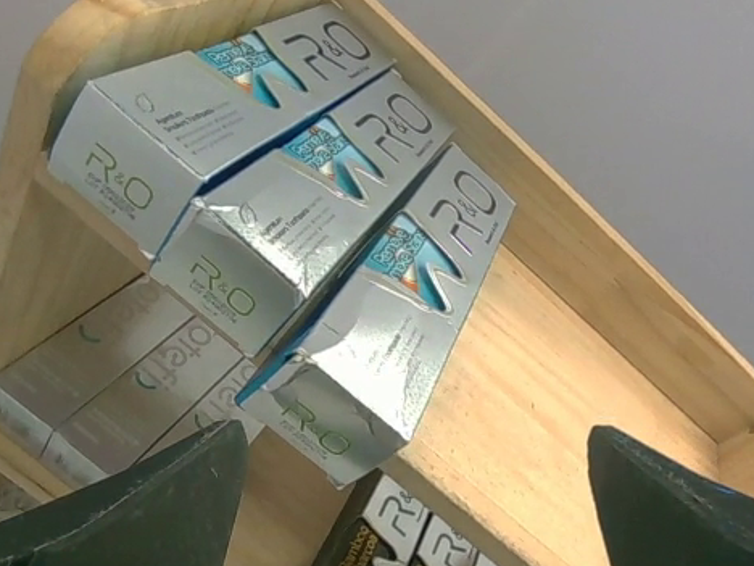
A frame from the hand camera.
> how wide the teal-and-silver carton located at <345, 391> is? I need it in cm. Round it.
Looks like 5 cm.
